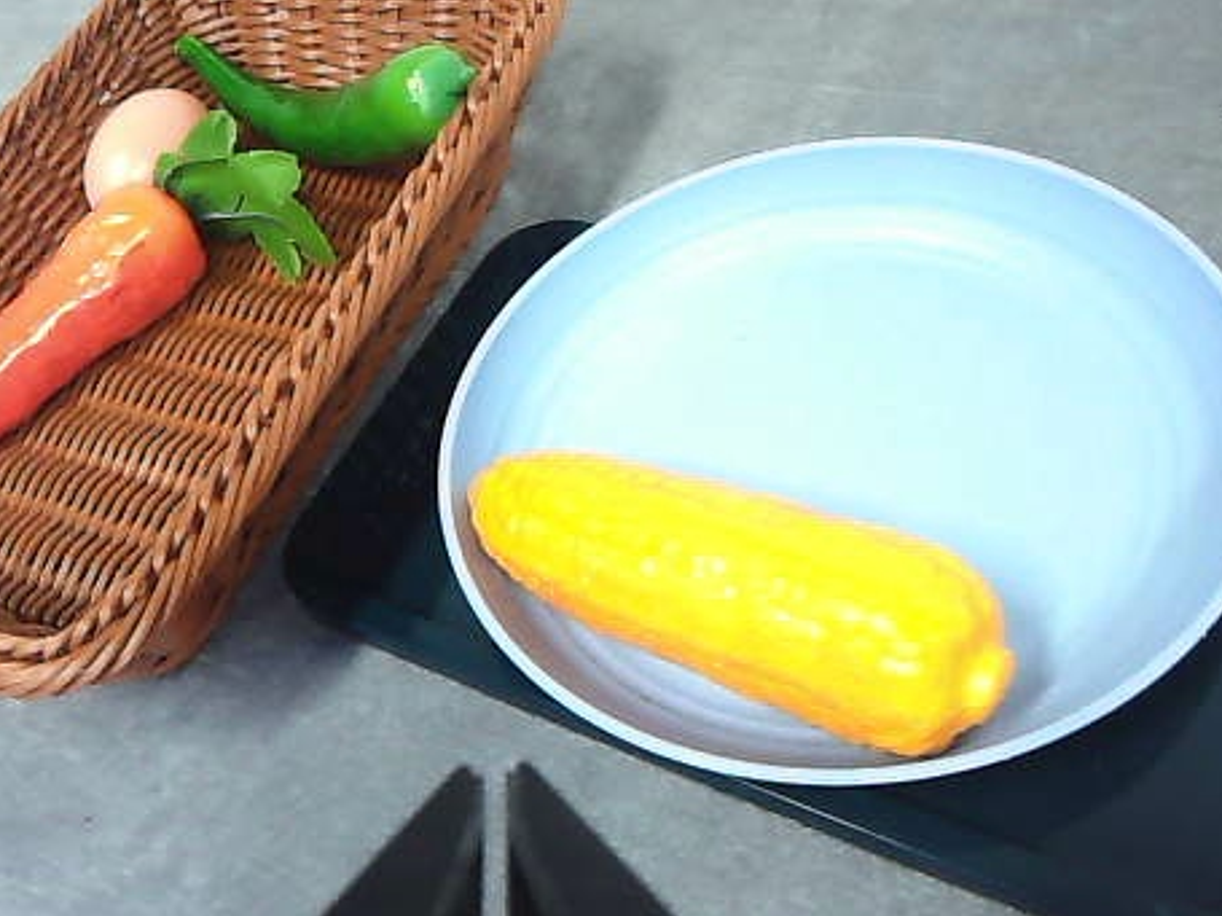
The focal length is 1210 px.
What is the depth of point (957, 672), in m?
0.241
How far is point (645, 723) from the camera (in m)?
0.275
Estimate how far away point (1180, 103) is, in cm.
37.2
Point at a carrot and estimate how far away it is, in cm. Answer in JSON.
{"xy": [130, 259], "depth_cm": 39.3}
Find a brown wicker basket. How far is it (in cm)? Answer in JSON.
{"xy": [76, 560], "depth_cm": 36.3}
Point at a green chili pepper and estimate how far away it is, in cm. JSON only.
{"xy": [380, 116], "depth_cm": 38.6}
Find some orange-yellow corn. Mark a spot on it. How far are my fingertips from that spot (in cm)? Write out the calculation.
Where the fingertips would meet: at (498, 800), depth ≈ 12.3 cm
Orange-yellow corn: at (858, 627), depth ≈ 24.5 cm
Ahead = object depth − fingertip depth = 24.5 − 12.3 = 12.2 cm
Right of the fingertips ≈ 7.4 cm
Down from the fingertips ≈ -0.6 cm
Total distance = √(ahead² + right² + down²) = √(12.2² + 7.4² + (-0.6)²) = 14.3 cm
